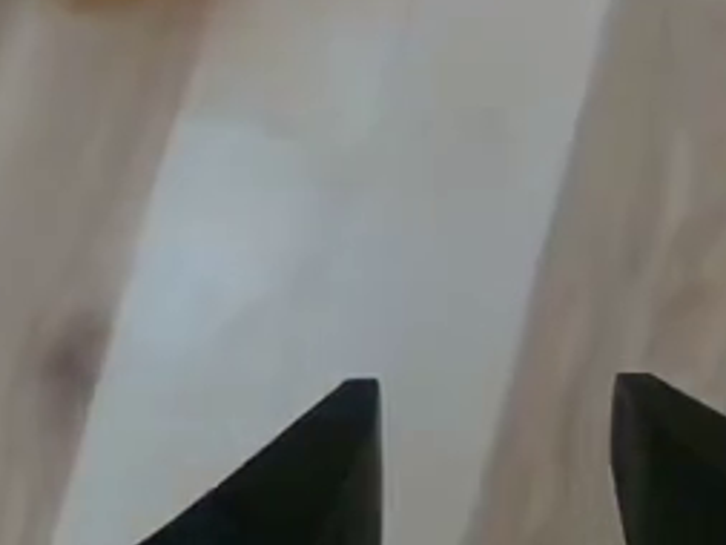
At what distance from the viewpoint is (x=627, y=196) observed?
0.656 feet

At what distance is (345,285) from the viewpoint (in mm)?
207

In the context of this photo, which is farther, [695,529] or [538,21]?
[538,21]

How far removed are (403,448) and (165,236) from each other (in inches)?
2.82

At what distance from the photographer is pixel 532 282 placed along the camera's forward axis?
0.201 m

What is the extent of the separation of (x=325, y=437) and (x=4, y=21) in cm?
17.5

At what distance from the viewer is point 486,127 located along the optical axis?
205 millimetres

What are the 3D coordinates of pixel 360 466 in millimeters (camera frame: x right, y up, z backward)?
(0, -17, -83)

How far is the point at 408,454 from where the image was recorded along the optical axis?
7.94 inches

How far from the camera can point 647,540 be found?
0.302 ft

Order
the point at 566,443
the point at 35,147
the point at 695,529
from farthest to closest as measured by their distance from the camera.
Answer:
the point at 35,147 > the point at 566,443 > the point at 695,529

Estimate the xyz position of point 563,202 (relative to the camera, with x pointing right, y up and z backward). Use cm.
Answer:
(4.4, 1.5, -20.2)

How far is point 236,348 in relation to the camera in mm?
209

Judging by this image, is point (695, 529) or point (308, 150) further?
point (308, 150)

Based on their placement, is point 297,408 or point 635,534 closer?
point 635,534

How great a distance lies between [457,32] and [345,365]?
7.9 centimetres

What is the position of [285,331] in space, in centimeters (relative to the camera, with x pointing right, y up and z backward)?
(-1.7, -1.3, -20.8)

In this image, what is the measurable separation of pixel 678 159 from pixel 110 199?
5.04 inches

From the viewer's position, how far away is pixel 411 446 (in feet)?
0.662

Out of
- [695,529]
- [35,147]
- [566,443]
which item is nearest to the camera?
[695,529]

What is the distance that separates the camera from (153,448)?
21.0cm

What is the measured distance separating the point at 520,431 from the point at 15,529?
115 mm

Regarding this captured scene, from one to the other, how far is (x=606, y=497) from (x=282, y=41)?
0.124 m
